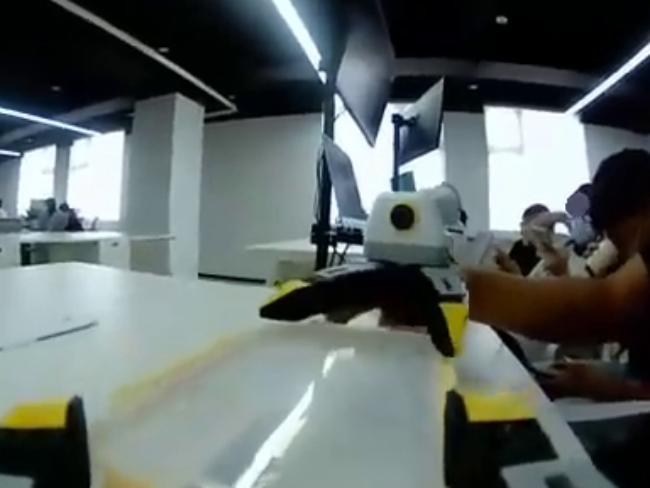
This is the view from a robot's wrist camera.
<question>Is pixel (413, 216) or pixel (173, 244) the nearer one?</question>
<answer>pixel (413, 216)</answer>
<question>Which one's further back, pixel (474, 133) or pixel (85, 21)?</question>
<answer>pixel (474, 133)</answer>
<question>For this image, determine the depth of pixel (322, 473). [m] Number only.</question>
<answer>0.19</answer>
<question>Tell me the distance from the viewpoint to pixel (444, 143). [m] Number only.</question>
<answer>4.71</answer>
